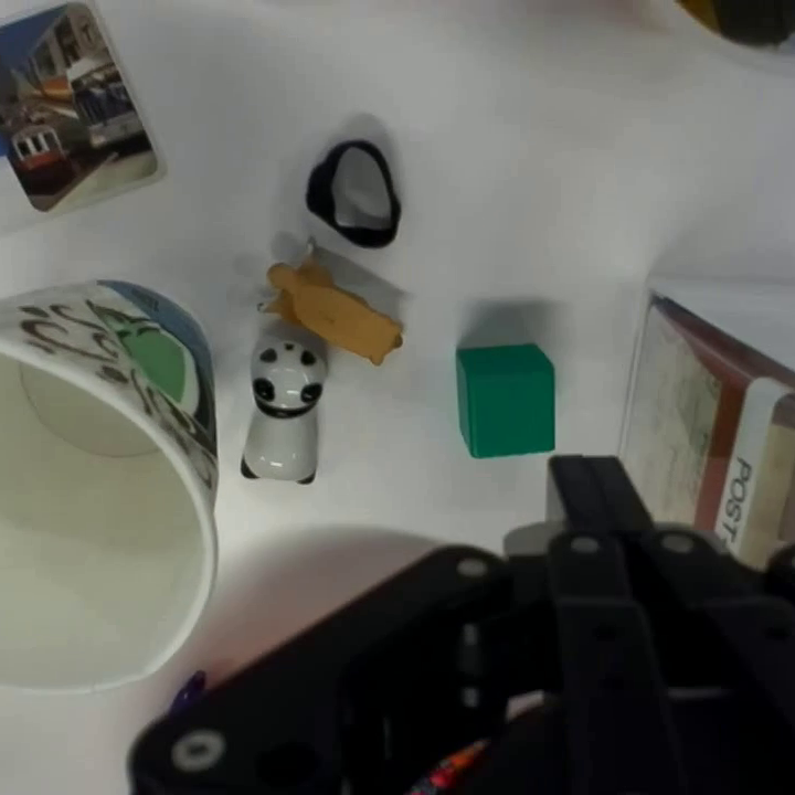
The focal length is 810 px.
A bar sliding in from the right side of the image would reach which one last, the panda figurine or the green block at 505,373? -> The panda figurine.
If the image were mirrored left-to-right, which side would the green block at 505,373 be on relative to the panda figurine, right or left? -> Left.
